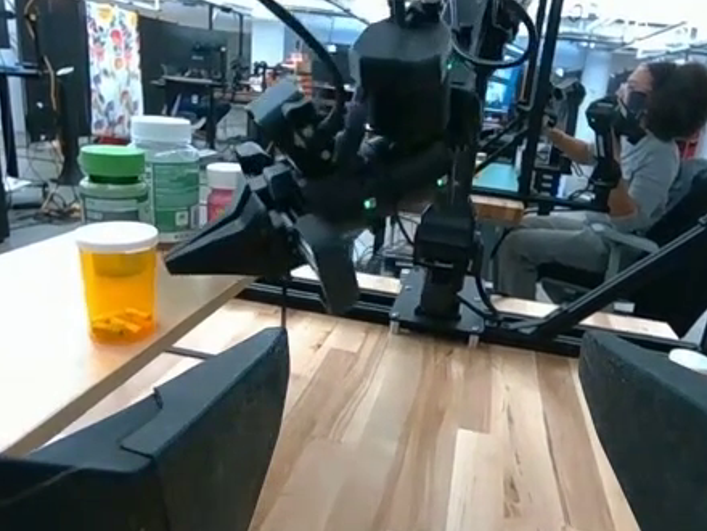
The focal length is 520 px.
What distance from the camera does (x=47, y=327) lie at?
0.35m

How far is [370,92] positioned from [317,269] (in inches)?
4.87

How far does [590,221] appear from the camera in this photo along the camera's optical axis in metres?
1.65

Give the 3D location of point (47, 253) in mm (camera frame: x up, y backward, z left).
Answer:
(10, -467, 260)

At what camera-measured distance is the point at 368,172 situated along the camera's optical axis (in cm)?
36.2

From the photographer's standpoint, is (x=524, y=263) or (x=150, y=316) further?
(x=524, y=263)

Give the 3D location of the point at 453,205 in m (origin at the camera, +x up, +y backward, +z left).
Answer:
(0.074, -0.634, -0.125)

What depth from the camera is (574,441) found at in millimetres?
504

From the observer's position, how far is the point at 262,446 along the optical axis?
0.299ft

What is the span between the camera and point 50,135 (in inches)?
155.21

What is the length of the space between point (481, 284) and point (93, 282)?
21.12 inches

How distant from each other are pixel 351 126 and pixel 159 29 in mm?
5145

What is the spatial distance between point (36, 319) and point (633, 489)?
0.38 m

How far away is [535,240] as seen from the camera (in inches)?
63.84

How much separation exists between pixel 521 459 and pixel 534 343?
0.24m

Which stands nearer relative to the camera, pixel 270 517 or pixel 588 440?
pixel 270 517

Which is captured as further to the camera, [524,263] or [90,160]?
[524,263]

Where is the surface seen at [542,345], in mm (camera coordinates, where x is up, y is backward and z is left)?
(-107, -679, -254)

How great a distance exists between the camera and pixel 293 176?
368mm

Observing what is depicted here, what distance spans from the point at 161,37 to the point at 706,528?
17.883ft

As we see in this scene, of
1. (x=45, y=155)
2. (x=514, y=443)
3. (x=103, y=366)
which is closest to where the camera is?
(x=103, y=366)

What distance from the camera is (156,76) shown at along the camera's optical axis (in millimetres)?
4882

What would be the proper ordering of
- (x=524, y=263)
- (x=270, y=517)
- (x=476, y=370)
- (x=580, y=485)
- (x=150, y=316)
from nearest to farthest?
(x=150, y=316)
(x=270, y=517)
(x=580, y=485)
(x=476, y=370)
(x=524, y=263)
